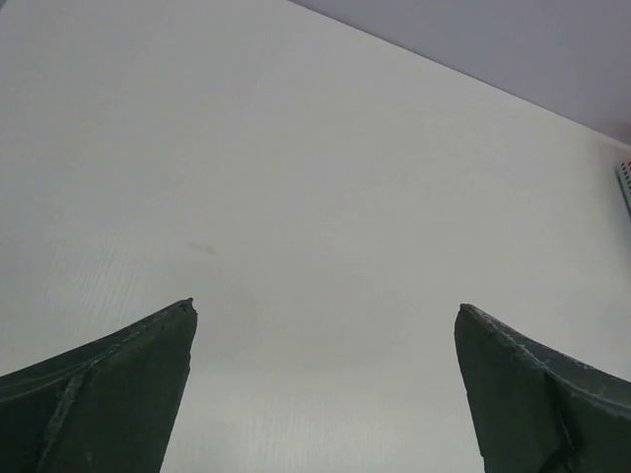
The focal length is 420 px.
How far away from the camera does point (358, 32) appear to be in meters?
0.633

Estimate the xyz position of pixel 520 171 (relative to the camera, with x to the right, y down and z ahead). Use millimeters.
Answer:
(314, -99, 626)

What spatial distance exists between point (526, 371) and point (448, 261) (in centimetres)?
42.6

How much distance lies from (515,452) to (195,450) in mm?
295

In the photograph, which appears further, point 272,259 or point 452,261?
point 452,261

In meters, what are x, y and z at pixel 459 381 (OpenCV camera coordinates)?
(0.151, 0.152, 0.430)

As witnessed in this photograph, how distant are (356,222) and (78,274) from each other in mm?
270

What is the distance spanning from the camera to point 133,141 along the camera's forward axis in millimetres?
426

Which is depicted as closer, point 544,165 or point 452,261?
point 452,261

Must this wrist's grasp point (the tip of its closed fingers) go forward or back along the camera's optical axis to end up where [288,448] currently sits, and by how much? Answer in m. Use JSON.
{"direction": "forward", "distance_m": 0.201}

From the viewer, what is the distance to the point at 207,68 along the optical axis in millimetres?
499

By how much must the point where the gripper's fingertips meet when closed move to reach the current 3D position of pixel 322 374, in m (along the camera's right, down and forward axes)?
(0.003, 0.101, 0.237)

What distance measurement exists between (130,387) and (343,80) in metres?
0.536

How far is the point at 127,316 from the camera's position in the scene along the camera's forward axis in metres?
0.354

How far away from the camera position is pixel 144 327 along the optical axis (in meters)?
0.116

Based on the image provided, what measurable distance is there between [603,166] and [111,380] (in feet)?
2.838

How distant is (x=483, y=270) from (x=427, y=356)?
14.8 centimetres

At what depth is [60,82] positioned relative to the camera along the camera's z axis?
0.428 metres

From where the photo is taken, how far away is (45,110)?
1.342 ft

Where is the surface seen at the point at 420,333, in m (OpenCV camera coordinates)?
(0.111, 0.103, 0.439)

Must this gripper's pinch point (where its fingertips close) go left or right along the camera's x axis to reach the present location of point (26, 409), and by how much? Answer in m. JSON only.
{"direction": "left", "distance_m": 0.050}

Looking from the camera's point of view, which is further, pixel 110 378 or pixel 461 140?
pixel 461 140

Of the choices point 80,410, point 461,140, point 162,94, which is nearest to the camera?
point 80,410

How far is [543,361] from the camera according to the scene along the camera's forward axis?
88mm

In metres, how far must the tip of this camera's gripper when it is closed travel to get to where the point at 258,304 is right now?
0.255

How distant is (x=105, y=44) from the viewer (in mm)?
465

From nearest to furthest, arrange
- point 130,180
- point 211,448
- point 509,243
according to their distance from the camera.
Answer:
point 211,448, point 130,180, point 509,243
